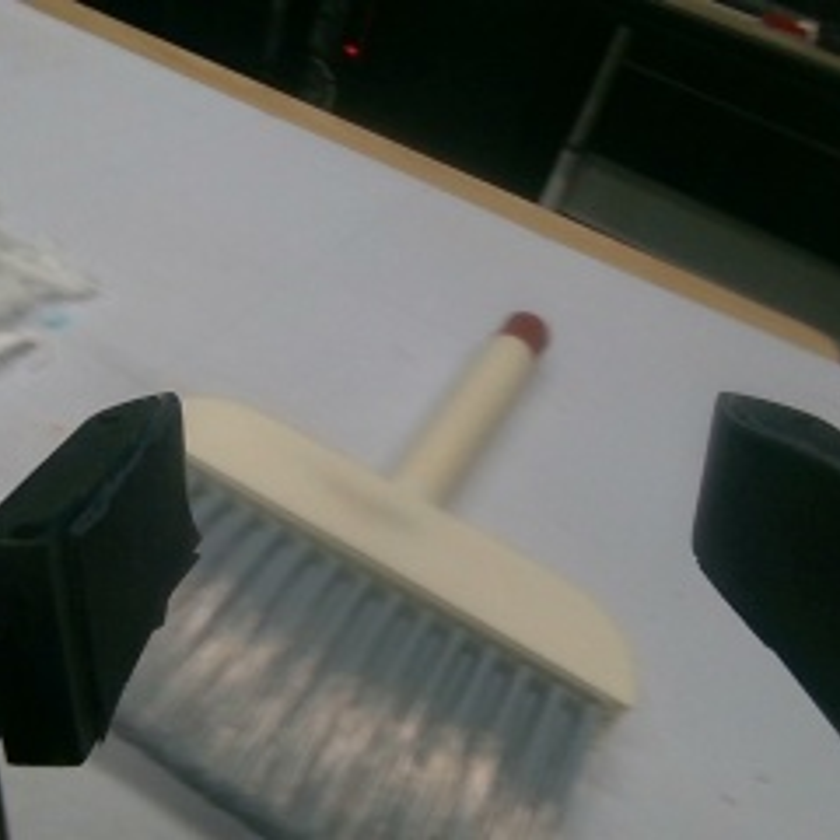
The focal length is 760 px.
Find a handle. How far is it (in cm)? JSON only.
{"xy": [449, 442], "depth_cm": 28.8}
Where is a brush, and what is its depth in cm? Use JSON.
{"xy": [383, 684], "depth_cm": 20.4}
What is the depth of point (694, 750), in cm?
21.8
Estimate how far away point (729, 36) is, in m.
1.212
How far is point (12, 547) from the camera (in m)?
0.064
